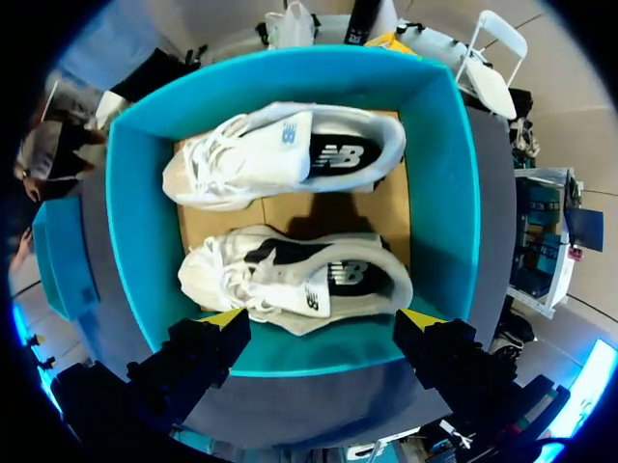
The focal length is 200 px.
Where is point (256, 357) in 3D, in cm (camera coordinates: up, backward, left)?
(-13.3, -18.8, 7.3)

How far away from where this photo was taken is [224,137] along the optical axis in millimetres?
161

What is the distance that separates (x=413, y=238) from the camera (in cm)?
28.1

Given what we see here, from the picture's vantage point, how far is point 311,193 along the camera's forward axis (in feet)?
0.877

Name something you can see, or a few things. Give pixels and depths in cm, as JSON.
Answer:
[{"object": "shoebox", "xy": [439, 193], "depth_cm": 20.3}]

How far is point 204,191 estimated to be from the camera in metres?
0.180

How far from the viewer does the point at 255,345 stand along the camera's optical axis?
208 millimetres

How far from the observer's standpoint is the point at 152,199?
7.63 inches

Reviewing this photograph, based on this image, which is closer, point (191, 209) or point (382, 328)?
point (382, 328)

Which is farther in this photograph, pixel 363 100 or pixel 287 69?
pixel 363 100

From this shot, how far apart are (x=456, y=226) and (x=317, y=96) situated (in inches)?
8.52

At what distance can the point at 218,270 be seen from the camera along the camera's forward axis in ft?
0.639

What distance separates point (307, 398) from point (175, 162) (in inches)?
19.67

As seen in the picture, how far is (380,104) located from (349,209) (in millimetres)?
160

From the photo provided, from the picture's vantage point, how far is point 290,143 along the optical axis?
15.4 centimetres

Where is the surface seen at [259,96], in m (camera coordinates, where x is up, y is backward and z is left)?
(0.158, -0.181, 0.072)

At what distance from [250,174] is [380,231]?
0.195 metres

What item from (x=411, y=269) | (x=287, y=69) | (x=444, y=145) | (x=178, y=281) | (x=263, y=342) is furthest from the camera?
(x=411, y=269)
